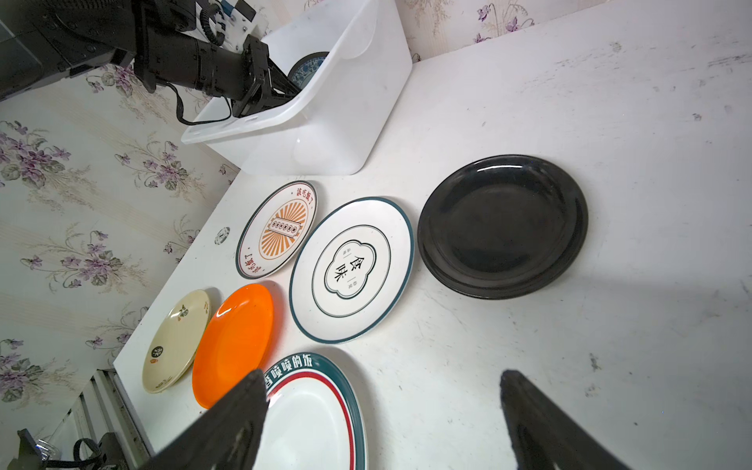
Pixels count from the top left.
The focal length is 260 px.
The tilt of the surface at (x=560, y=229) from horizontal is 36 deg.
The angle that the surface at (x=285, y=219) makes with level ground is 2 deg.
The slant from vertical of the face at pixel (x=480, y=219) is 87 deg.
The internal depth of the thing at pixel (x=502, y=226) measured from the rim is 0.7 inches.
